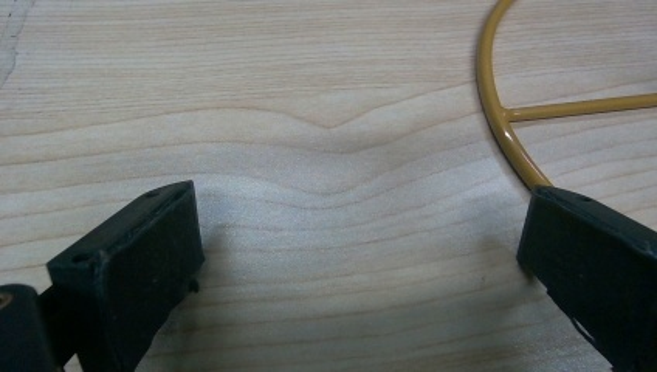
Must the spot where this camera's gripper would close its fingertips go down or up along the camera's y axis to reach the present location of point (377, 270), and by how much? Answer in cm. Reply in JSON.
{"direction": "down", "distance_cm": 1.8}

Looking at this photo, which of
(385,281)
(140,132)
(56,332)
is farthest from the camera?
(140,132)

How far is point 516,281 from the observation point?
100mm

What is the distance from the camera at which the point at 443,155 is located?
0.384ft

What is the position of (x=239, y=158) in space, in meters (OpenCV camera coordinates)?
(-0.031, -0.009, 0.116)

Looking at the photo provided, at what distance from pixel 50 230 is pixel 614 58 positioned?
0.216 metres

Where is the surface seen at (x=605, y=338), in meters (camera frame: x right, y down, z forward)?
(0.053, 0.029, 0.064)

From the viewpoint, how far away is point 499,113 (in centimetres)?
11.7

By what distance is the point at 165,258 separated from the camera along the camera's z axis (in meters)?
0.074

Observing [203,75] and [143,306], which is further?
[203,75]

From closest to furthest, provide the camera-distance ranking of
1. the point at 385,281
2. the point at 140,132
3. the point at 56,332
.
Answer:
the point at 56,332 → the point at 385,281 → the point at 140,132

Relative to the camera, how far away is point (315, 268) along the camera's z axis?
0.101m

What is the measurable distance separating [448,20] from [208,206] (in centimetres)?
12.5

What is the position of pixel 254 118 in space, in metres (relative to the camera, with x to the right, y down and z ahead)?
(-0.027, -0.025, 0.123)

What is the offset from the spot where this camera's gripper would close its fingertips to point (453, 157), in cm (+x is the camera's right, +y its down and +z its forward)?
(3.4, -1.8, 0.3)

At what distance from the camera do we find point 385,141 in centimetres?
11.9

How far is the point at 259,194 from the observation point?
111 millimetres

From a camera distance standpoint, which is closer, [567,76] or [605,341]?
[605,341]

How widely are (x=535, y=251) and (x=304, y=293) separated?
0.201 feet

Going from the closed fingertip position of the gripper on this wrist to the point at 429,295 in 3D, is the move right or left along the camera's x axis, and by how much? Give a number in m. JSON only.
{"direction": "right", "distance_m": 0.020}

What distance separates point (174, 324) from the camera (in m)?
0.094

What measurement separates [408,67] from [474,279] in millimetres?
83

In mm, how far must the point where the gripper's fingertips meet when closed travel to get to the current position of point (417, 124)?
38

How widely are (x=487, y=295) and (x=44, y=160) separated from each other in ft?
0.499

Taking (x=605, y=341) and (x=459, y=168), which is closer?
(x=605, y=341)

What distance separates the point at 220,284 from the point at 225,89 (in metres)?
0.073

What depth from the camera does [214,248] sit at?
0.103 meters
